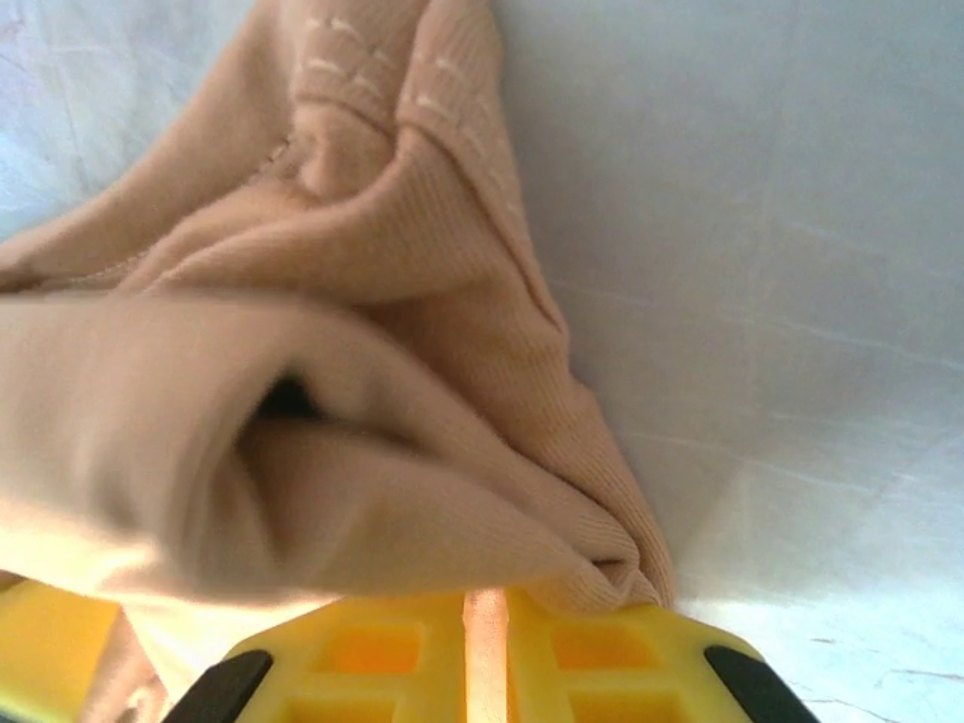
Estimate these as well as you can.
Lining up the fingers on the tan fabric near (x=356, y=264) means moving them 1.3 centimetres left and 5.6 centimetres up.
